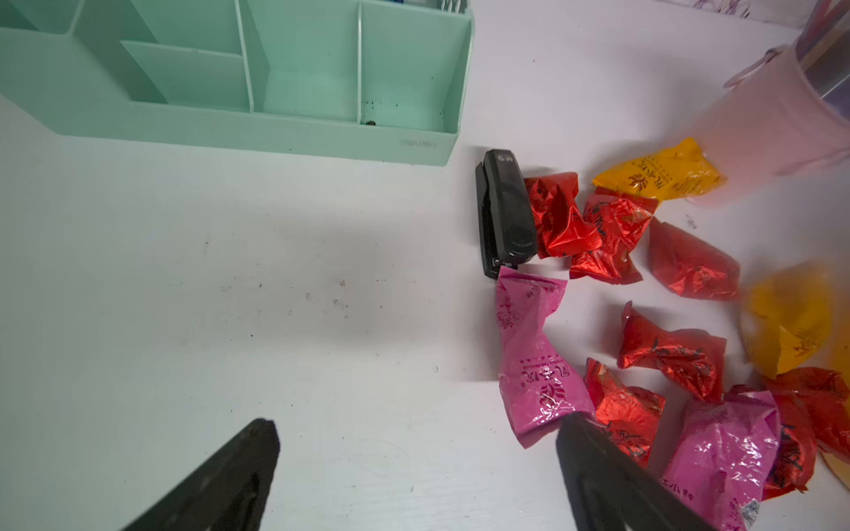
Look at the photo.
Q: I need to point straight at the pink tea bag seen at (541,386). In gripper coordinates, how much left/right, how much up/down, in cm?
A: 7.5 right, then 6.0 down
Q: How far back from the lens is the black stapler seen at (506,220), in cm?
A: 23.3
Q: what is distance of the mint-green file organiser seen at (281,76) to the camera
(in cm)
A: 25.1
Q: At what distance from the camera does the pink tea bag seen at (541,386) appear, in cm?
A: 18.4
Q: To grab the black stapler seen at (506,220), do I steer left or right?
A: right
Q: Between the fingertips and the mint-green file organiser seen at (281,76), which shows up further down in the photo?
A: the fingertips
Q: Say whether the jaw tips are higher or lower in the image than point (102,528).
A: higher
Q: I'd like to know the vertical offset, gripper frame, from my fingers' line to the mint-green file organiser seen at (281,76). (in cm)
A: 10.6 up
